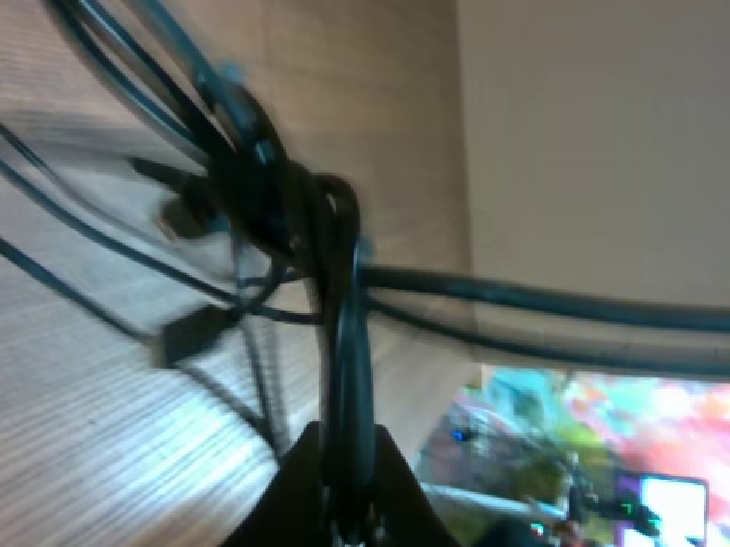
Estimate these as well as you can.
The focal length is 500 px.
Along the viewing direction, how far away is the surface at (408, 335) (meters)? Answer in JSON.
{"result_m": 0.607}
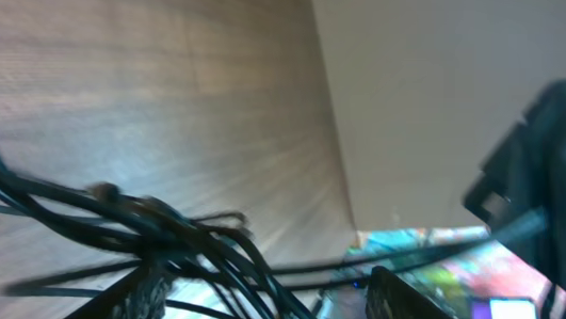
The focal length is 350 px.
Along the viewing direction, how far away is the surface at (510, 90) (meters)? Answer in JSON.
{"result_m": 0.696}
